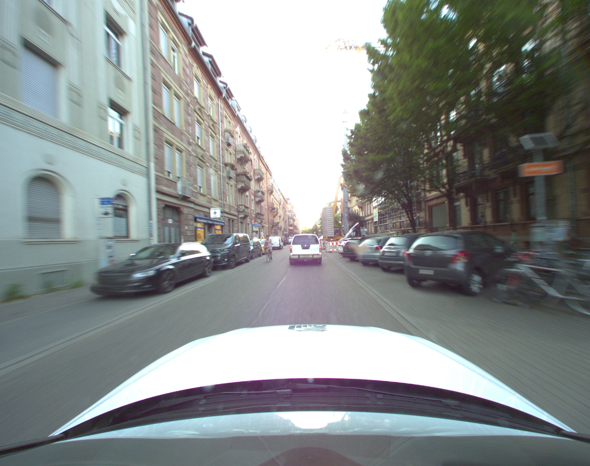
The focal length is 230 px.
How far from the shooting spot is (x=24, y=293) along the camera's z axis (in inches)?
265

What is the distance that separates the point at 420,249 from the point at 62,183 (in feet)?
37.4

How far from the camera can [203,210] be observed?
18353mm

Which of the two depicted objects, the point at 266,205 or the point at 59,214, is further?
the point at 266,205

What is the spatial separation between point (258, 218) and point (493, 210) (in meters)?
29.0

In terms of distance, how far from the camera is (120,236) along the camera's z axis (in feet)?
35.1

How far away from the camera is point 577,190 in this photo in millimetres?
9876

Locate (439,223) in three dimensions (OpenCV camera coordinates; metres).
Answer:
(14.16, -0.89, 22.40)

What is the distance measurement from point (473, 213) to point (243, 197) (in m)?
23.8

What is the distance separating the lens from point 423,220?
23597 mm

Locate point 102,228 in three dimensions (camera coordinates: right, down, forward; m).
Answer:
(-7.40, -0.17, 9.30)

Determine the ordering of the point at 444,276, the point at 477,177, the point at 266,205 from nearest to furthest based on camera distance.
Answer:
the point at 444,276, the point at 477,177, the point at 266,205

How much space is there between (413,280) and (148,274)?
718 centimetres

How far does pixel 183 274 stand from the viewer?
305 inches

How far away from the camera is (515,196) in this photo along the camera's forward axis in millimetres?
12789

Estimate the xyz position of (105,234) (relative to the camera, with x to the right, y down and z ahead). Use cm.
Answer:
(-744, 7, 953)

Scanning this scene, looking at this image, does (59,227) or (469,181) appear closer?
(59,227)

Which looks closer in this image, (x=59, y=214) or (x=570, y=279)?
(x=570, y=279)

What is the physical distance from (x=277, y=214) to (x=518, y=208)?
46.2 m

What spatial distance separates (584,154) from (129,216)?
2026 centimetres

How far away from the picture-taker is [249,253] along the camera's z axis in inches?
607

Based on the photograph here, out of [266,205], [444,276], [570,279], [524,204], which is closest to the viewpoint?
[570,279]

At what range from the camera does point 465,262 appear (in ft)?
16.9
